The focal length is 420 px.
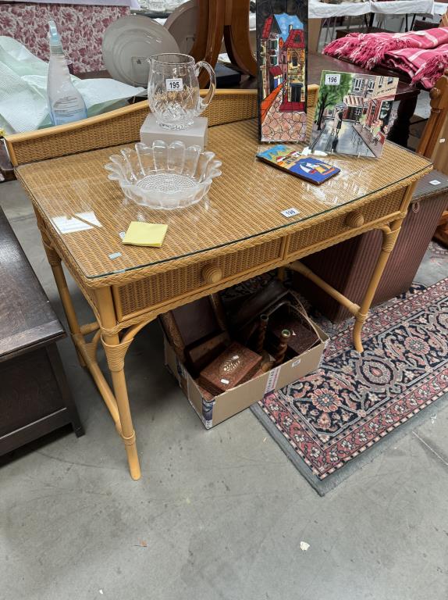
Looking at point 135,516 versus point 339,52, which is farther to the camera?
point 339,52

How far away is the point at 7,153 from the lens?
114 centimetres

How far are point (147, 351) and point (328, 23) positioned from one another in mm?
4930

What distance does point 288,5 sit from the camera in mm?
1138

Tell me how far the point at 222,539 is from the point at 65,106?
1248 millimetres

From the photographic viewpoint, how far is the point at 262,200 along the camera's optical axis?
3.35 ft

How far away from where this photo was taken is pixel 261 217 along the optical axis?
960 millimetres

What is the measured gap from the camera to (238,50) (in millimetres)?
1415

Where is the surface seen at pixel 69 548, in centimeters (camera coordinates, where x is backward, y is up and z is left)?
(-113, -67, 42)

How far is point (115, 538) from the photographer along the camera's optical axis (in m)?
1.15

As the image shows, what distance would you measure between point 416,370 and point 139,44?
150 centimetres

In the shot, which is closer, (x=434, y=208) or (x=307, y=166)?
(x=307, y=166)

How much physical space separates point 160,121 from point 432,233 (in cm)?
129

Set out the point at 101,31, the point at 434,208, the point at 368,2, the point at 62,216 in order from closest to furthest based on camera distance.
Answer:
the point at 62,216, the point at 434,208, the point at 101,31, the point at 368,2

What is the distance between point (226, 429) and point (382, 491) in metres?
0.52

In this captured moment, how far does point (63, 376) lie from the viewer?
1203mm

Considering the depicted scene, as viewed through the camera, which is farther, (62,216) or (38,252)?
(38,252)

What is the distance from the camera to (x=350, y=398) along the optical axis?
1550 millimetres

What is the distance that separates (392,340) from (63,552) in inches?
55.6

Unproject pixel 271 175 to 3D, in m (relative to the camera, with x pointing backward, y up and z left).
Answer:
(-1.12, 0.33, -0.13)

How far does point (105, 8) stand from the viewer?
2.88m

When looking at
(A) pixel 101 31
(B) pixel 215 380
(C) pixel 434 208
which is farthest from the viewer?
(A) pixel 101 31

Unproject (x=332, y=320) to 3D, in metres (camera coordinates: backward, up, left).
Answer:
(-1.84, -0.09, -0.48)
